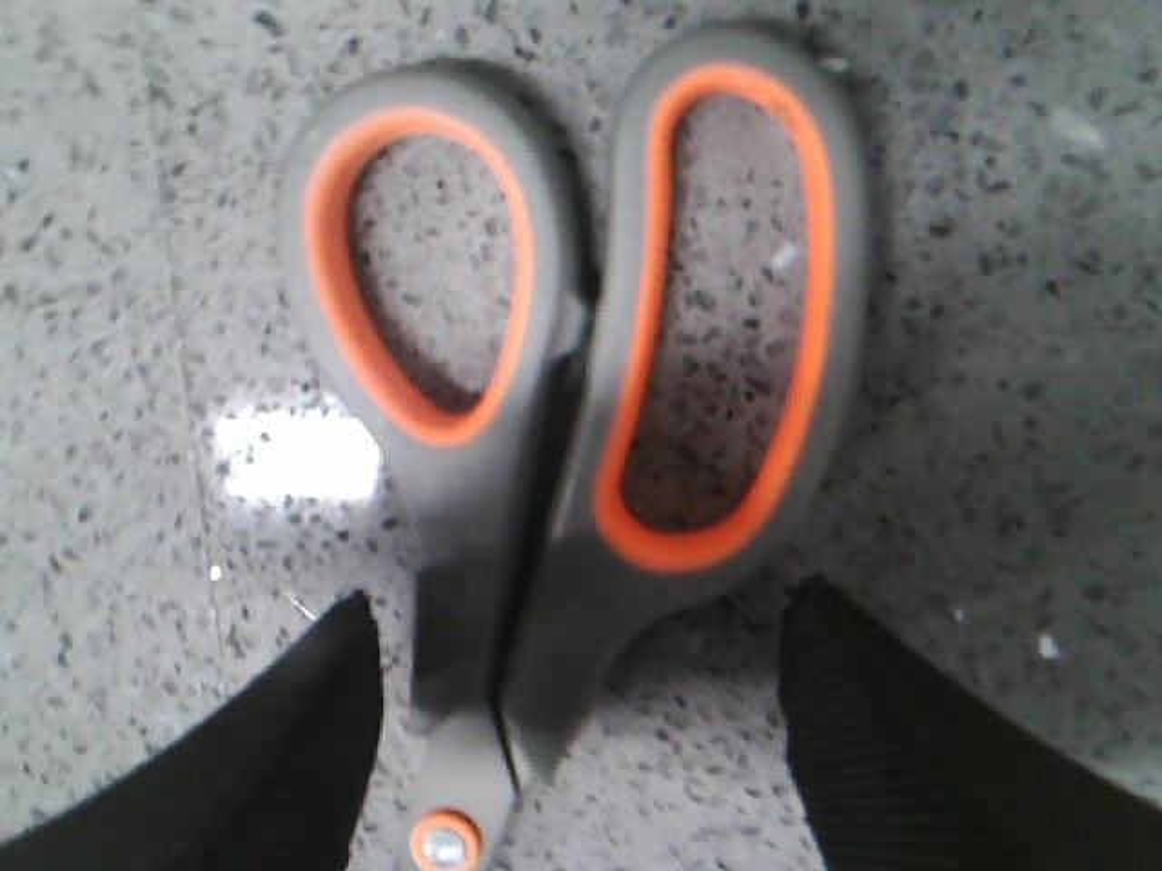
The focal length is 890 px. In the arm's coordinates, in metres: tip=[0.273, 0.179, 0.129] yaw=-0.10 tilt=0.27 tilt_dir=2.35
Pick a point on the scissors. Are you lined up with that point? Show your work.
Scissors: at (563, 416)
Spot straight below the gripper: (600, 640)
Gap right in the picture ≈ -0.005 m
Gap up in the picture ≈ 0.031 m
Picture right, in the arm's axes = (cos(yaw), sin(yaw)) = (cos(-0.10), sin(-0.10)) = (0.995, -0.100)
Picture up, in the arm's axes = (-sin(yaw), cos(yaw)) = (0.100, 0.995)
Move = gap right * picture right + gap up * picture up = -0.005 * (0.995, -0.100) + 0.031 * (0.100, 0.995) = (-0.002, 0.031) m
New position = tip + move = (0.273, 0.179) + (-0.002, 0.031) = (0.271, 0.210) m
Length of the move = sqrt((-0.002)^2 + 0.031^2) = 0.031 m
Lined up (within 0.02 m)? 0.031 >= 0.02, so no
